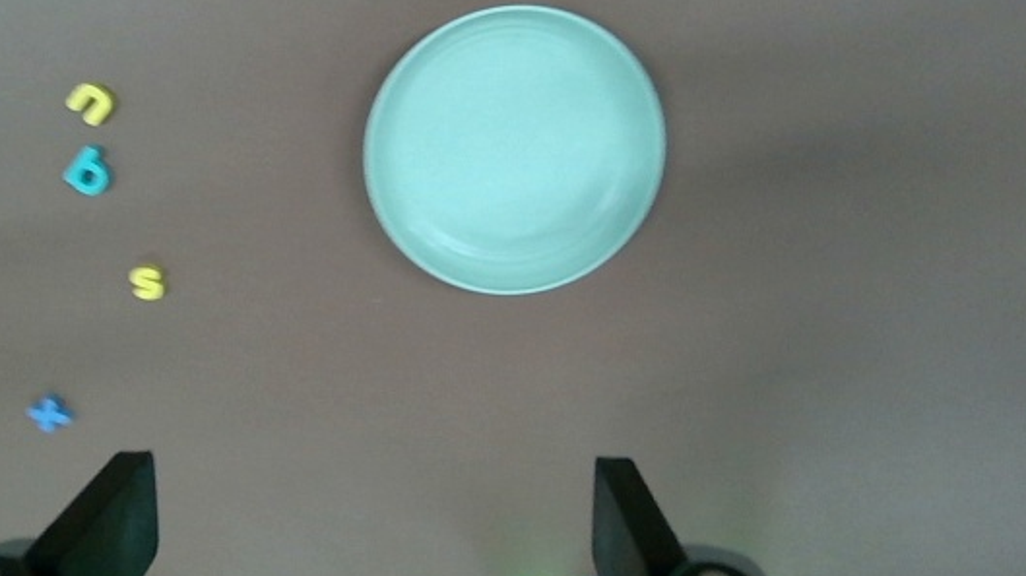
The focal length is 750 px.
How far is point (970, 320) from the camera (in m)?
0.578
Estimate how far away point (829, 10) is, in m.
0.499
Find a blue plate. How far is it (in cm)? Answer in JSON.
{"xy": [514, 158], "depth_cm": 52.3}
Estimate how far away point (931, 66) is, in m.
0.513
